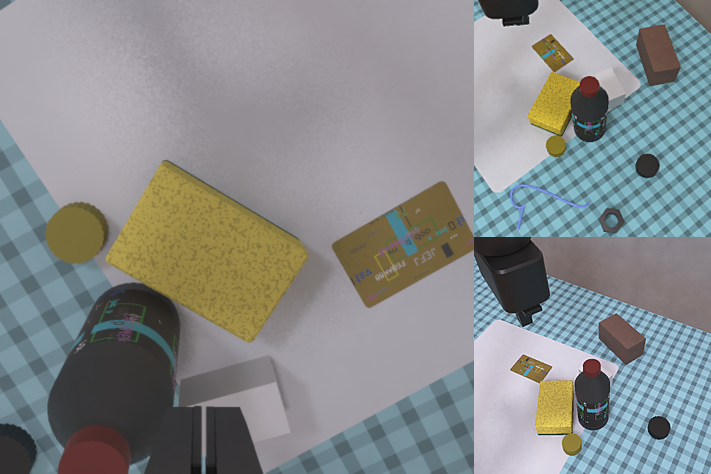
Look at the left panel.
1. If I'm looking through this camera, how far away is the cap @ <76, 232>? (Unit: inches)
15.8 in
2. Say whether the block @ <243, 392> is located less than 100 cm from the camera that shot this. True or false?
true
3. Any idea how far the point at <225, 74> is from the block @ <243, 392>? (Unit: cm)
20.3 cm
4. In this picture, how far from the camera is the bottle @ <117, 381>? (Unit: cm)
30.3 cm
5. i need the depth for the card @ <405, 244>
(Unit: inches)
17.1 in
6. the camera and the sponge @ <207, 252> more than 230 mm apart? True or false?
true
